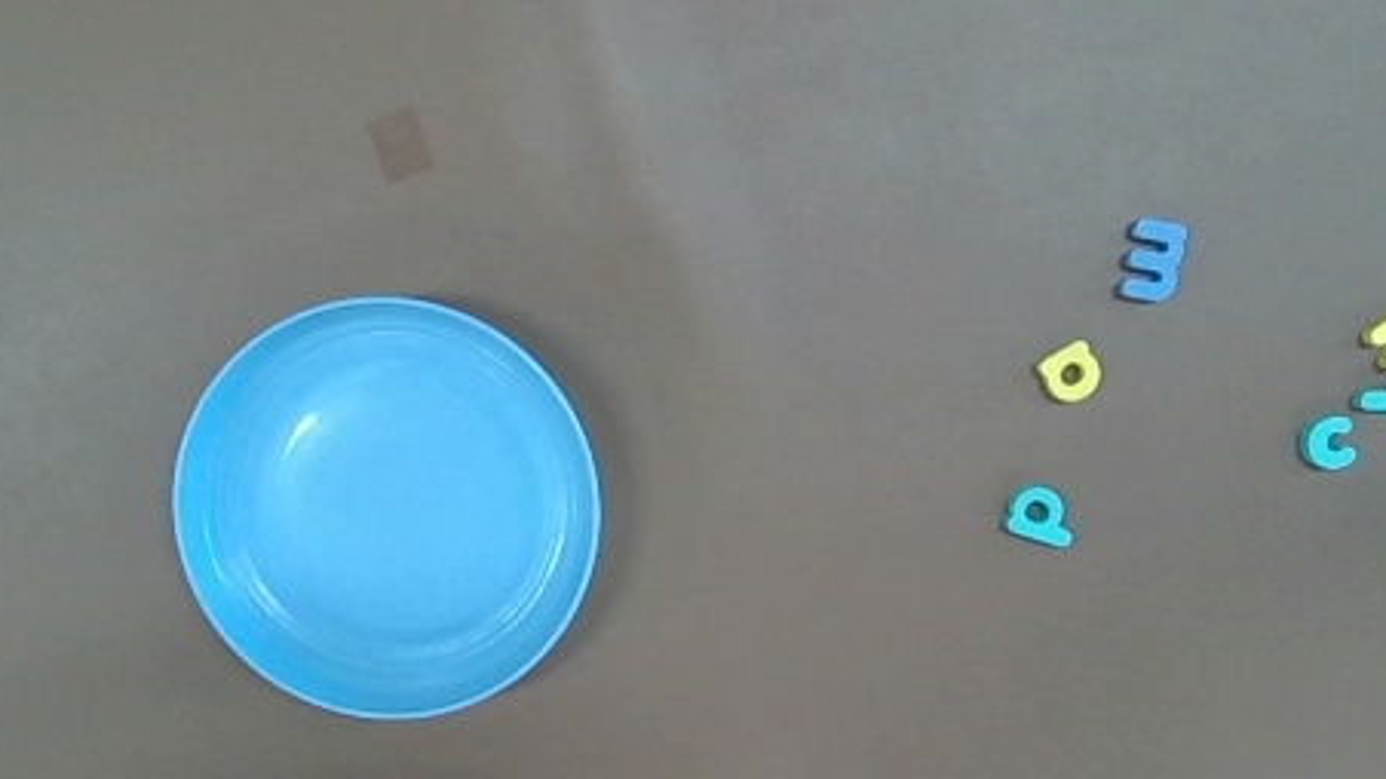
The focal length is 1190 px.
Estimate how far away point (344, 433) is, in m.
0.564
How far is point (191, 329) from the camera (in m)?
0.563
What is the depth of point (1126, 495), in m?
0.566
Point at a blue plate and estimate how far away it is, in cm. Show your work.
Location: (387, 504)
Endpoints: (176, 507), (599, 507)
Apparent size = 599 - 176 = 423 px
Actual size ~ 19.6 cm
Distance = focal length * actual size / apparent size = 1190 * 19.6 / 423 = 55.1 cm
